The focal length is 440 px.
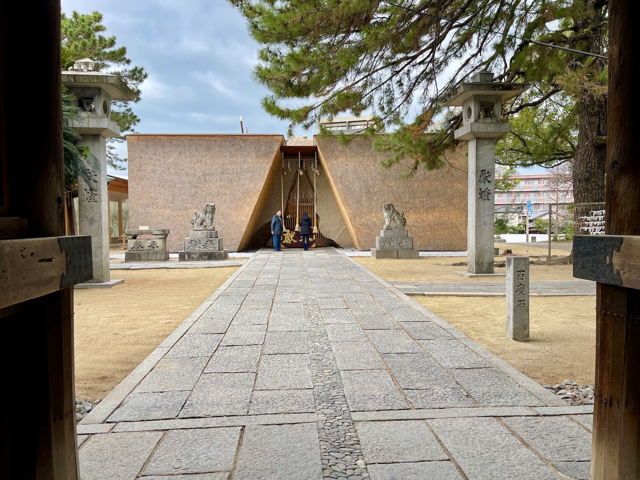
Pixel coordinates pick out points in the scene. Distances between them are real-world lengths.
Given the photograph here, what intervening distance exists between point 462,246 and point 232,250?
754cm

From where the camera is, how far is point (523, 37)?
15.4 ft

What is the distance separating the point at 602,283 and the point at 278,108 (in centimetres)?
527

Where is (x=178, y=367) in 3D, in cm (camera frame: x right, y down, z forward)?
(-98, 88, 305)

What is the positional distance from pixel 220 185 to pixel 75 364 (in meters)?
11.1

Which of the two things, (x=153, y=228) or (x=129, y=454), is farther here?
(x=153, y=228)

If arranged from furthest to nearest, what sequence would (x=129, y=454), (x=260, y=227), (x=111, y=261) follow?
(x=260, y=227), (x=111, y=261), (x=129, y=454)

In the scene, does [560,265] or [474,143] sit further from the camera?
[560,265]

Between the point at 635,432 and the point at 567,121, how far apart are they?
9.54 meters

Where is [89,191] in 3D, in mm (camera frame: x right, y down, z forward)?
(-3618, -766, 6938)

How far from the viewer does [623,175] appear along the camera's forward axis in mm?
1590

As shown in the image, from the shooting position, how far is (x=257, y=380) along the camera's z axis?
109 inches

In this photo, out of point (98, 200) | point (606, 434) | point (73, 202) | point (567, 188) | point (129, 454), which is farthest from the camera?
point (567, 188)

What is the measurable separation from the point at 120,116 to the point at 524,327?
56.5 feet

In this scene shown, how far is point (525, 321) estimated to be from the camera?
3.89 m

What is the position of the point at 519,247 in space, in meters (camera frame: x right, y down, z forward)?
(7.38, 0.28, 16.34)

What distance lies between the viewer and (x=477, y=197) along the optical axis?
7844 mm

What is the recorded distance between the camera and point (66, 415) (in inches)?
61.4

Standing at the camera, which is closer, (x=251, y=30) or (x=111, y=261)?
(x=251, y=30)

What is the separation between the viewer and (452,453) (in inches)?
74.2

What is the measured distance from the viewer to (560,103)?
12.8 m

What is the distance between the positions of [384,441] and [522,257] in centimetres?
256

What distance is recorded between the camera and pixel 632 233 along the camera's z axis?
5.15ft
